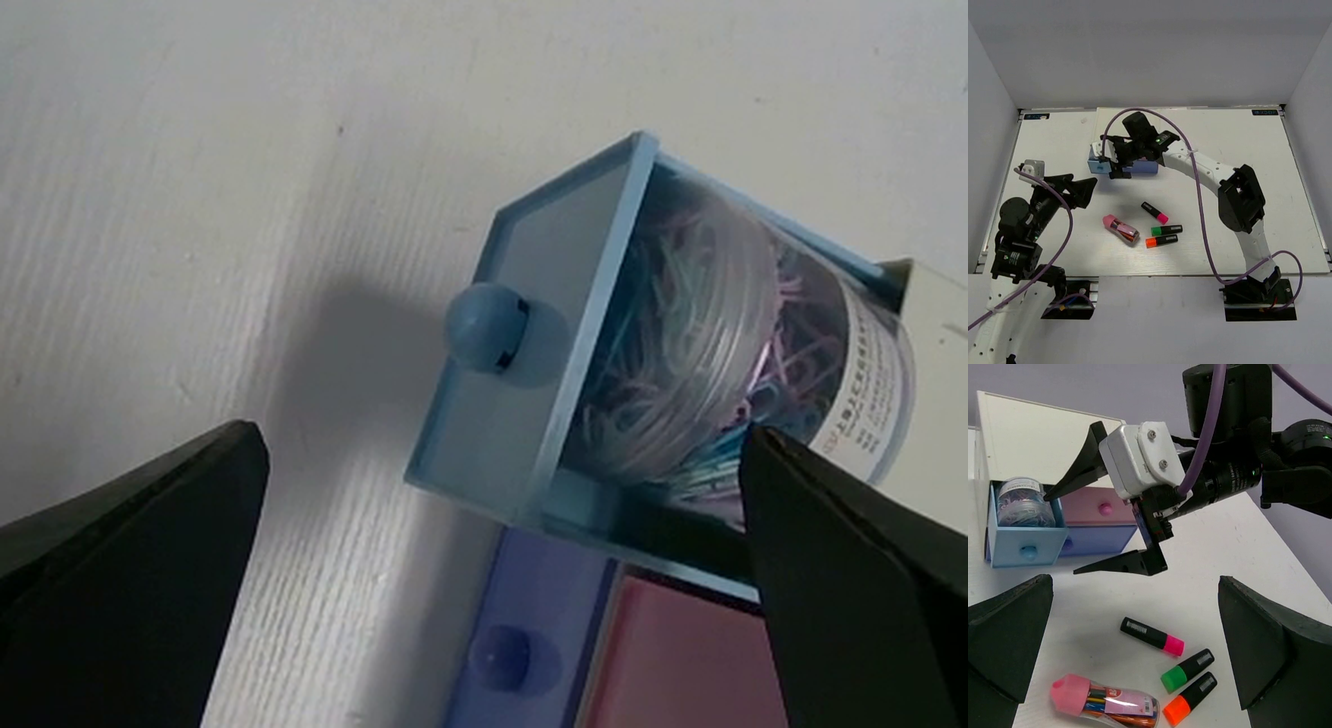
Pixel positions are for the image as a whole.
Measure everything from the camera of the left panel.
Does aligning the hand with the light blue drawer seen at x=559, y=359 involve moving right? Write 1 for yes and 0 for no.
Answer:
1
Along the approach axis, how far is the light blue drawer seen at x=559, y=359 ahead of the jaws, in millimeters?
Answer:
18
